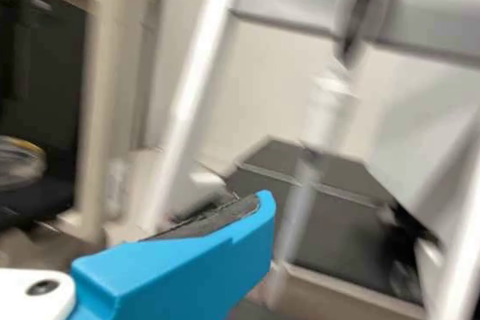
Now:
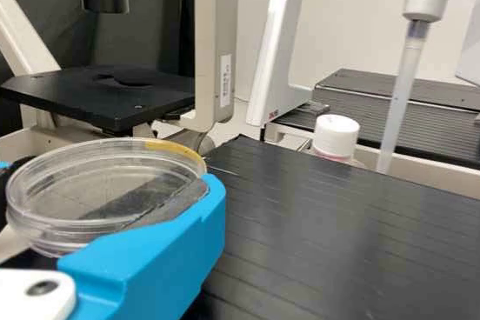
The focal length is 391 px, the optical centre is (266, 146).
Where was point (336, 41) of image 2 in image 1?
[266, 107]
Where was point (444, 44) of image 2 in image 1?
[365, 120]
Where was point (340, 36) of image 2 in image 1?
[269, 103]
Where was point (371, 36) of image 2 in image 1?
[299, 106]
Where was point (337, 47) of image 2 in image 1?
[267, 113]
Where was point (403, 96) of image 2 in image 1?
[301, 220]
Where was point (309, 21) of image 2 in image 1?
[240, 86]
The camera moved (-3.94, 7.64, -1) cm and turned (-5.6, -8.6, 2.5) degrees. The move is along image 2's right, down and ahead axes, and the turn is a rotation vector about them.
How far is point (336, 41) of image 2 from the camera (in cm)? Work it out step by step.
In image 1: (266, 107)
Lens distortion: small
With the camera's turn undone = (266, 107) rotated by (5.6, 8.6, -2.5) degrees = (323, 66)
Shift in y = 66 - 41 = 25 px
Pixels from centre = 66 - 146 = -80 px
Depth = (focal length × move down - pixels from centre × move ahead) / shift = (391 × 7.64 - (-80) × (-1)) / 25 = (2987.24 - 80) / 25 = 2907.24 / 25 = 116.3 cm
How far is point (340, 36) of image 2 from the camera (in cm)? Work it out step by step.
In image 1: (269, 103)
Lens distortion: small
With the camera's turn undone = (269, 103) rotated by (5.6, 8.6, -2.5) degrees = (326, 62)
Shift in y = 62 - 36 = 26 px
Pixels from centre = 62 - 146 = -84 px
Depth = (focal length × move down - pixels from centre × move ahead) / shift = (391 × 7.64 - (-84) × (-1)) / 26 = (2987.24 - 84) / 26 = 2903.24 / 26 = 111.7 cm
